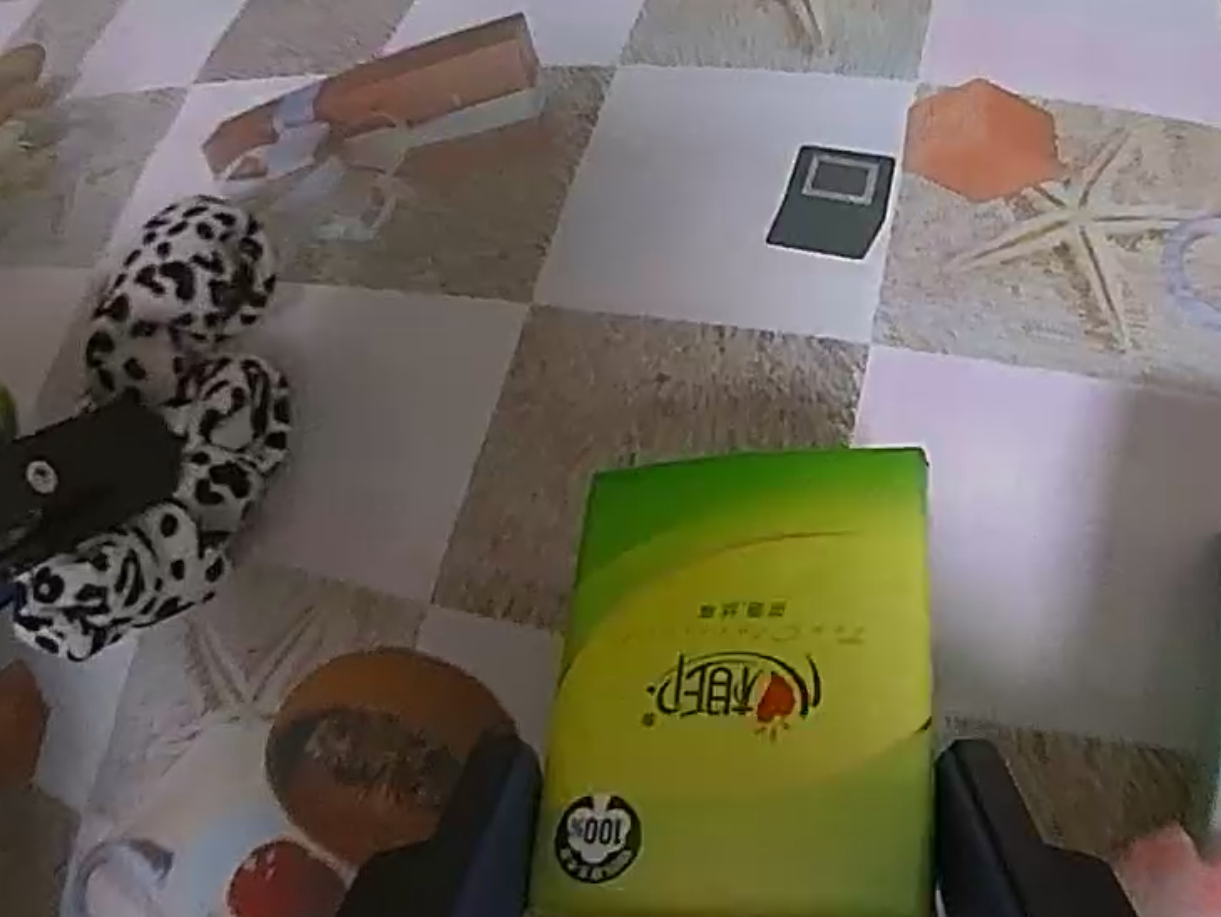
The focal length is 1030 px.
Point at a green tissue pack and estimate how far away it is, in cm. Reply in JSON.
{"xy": [746, 703], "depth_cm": 11.6}
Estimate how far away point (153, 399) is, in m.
0.161
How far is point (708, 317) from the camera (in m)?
0.190
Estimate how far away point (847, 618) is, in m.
0.119
